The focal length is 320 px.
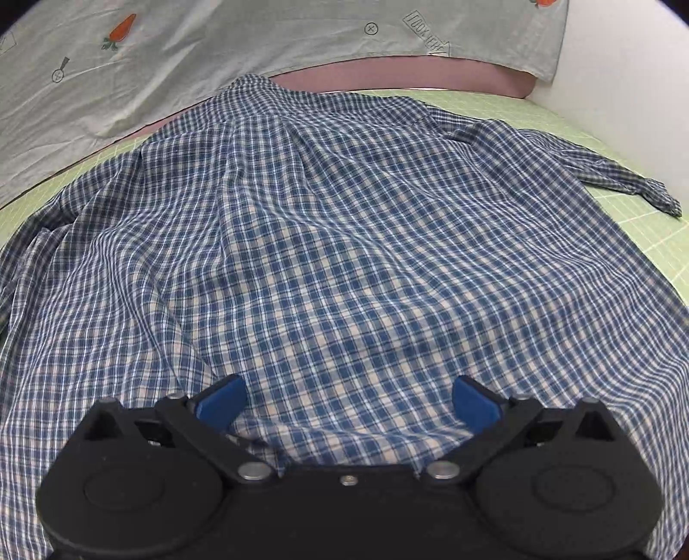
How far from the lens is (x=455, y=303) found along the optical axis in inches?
6.90

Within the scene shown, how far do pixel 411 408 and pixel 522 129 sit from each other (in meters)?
0.492

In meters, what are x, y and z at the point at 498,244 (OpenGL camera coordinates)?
(0.107, 0.041, -0.219)

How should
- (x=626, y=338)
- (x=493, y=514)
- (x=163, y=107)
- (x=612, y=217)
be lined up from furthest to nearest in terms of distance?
(x=163, y=107), (x=612, y=217), (x=626, y=338), (x=493, y=514)

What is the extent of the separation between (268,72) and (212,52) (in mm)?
107

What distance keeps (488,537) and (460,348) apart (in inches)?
5.09

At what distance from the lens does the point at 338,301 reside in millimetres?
180

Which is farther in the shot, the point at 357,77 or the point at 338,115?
the point at 357,77

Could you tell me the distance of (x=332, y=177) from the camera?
0.250 m

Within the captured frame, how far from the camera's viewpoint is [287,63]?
434 millimetres

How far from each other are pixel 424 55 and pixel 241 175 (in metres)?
0.517

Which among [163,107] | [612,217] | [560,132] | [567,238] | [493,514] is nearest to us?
[493,514]

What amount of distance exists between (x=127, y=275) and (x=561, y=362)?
279 mm

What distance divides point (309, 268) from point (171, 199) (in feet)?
0.546

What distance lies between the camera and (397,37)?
1.489 ft

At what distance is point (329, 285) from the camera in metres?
0.187

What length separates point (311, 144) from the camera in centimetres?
26.4

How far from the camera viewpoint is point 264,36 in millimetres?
383

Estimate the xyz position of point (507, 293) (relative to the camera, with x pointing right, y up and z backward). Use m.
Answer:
(0.095, 0.005, -0.184)

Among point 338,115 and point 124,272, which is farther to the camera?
point 338,115

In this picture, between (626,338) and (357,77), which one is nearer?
(626,338)

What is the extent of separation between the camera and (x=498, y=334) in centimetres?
16.8

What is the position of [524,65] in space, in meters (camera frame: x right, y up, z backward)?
(0.392, 0.537, -0.513)
